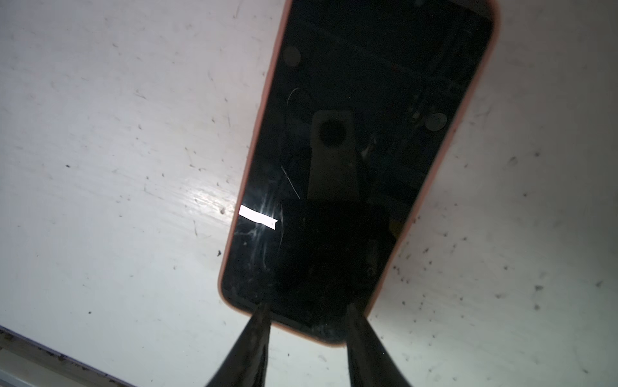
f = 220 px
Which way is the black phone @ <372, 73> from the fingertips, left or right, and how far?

Around 2.7 cm to the right.

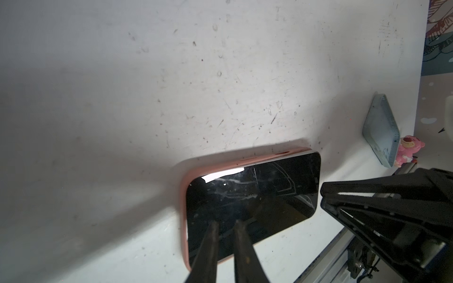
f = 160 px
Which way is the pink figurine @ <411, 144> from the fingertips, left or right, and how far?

Around 38.3 cm to the right.

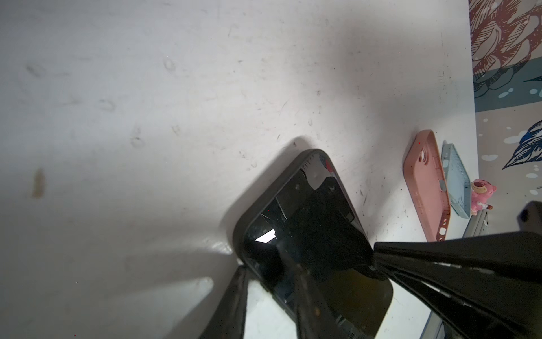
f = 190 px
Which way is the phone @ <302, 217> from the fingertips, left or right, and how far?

Around 1.9 cm to the right.

